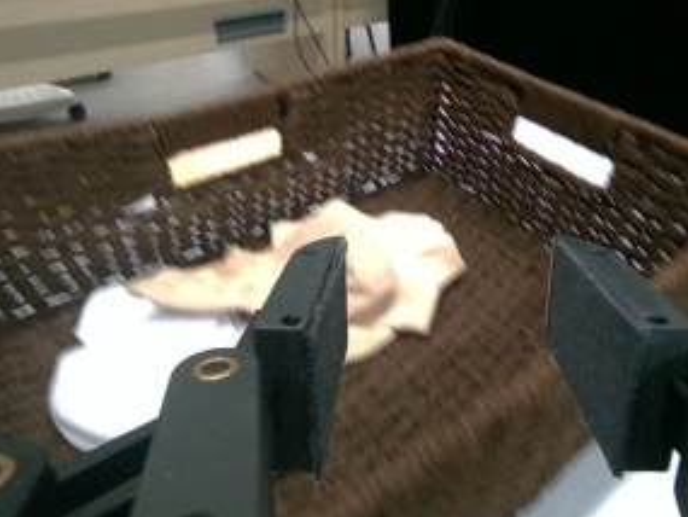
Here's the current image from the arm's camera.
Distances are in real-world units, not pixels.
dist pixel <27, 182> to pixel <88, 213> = 1.4 inches
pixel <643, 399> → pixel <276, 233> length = 13.1 inches
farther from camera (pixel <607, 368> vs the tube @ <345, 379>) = can't see any tube
